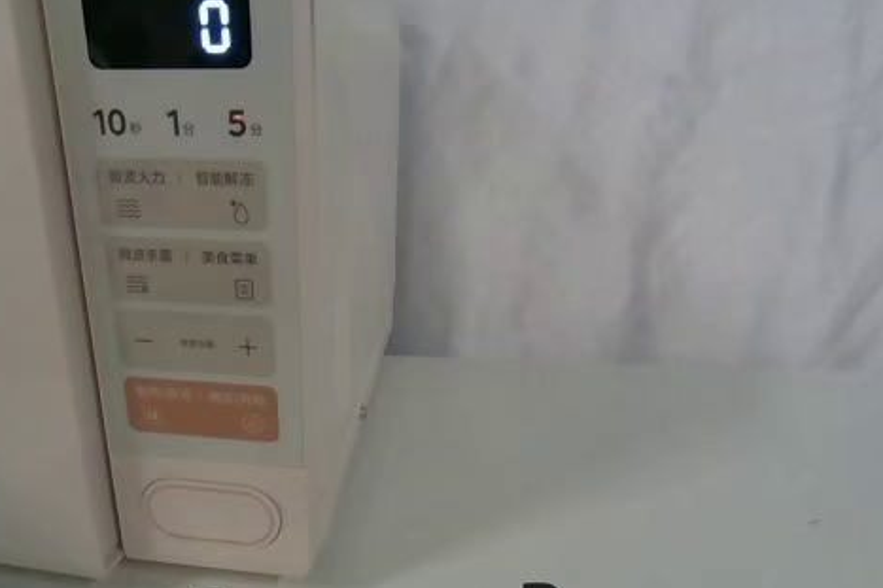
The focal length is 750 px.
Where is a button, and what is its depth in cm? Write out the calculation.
Location: (216, 513)
Opposite edges: (145, 506), (281, 518)
Apparent span = √((281 - 145)² + (518 - 506)²) = 137 px
True span ≈ 5.6 cm
Depth = focal length × true span / apparent span = 750 × 5.6 / 137 = 30.7 cm
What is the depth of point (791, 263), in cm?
55.8
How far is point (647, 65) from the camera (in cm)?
52.2
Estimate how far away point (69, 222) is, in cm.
25.9
